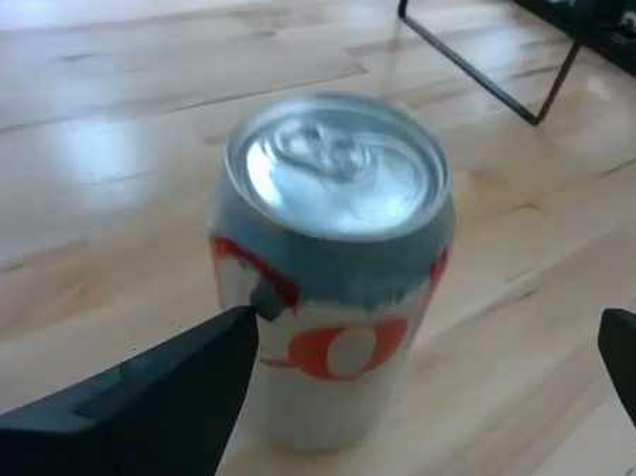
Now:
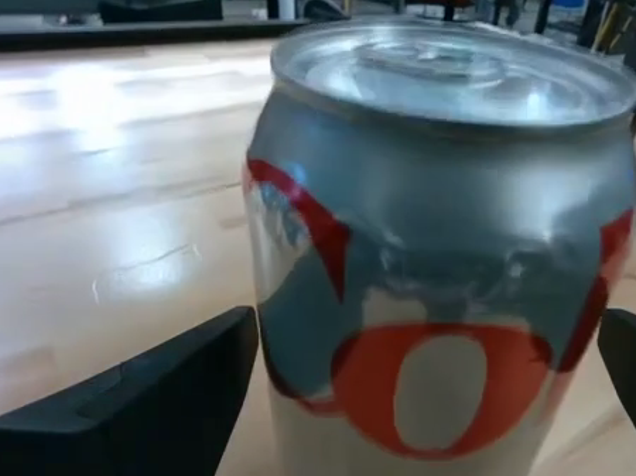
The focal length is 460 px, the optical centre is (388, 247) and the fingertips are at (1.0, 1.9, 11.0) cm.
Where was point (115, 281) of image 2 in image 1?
[98, 193]
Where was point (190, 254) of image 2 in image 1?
[169, 170]
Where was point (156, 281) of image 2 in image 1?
[137, 193]
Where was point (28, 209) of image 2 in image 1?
[19, 118]
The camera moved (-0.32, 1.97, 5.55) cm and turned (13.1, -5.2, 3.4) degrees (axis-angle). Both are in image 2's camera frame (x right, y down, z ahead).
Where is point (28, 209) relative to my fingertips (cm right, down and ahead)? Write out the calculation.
In image 1: (19, 118)
Lens distortion: small
Without the rotation = (19, 118) rotated by (-13.1, 5.2, -3.4) degrees = (89, 250)
Parallax in x = 89 - 28 = 61 px
Pixels from centre = 89 - 388 = -299 px
Depth = (focal length * move right - pixels from centre * move ahead) / parallax = (460 * (-0.32) - (-299) * 5.55) / 61 = (-147.2 - (-1659.45)) / 61 = 1512.25 / 61 = 24.8 cm
Right of the camera: about -19.7 cm
Down from the camera: about -2.1 cm
Offset = (right, down, depth) - fingertips = (-19.7, -2.1, 24.8) - (1.0, 1.9, 11.0) = (-20.7, -4.0, 13.8) cm
Would the fingertips close on that exact spot? no
